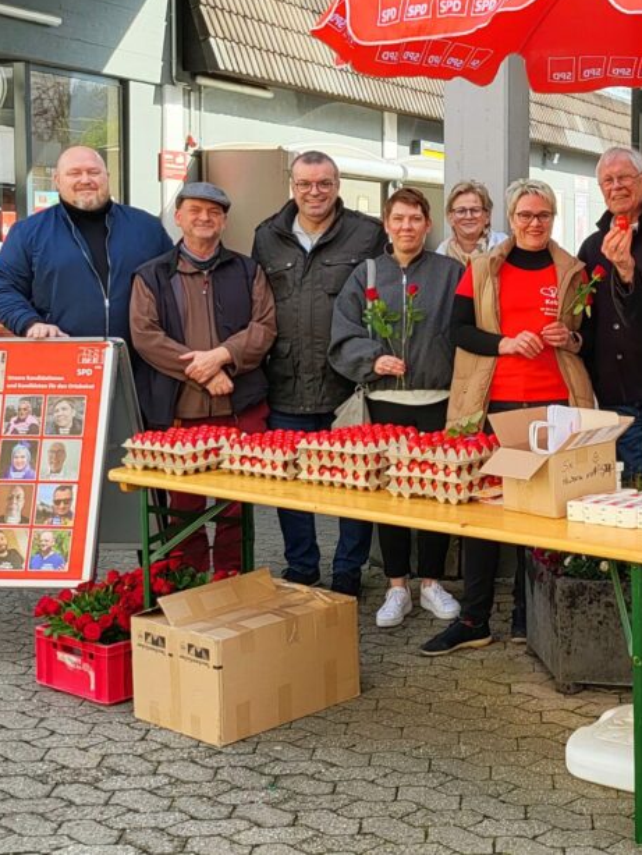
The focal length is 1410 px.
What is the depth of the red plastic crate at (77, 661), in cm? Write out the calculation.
Edges: (34, 660), (132, 675)
Actual size ≈ 33.9 cm
Size in pixels = sqrt((132 - 34)^2 + (675 - 660)^2) = 99 px
Distance = focal length * actual size / size in pixels = 1410 * 33.9 / 99 = 482.8 cm
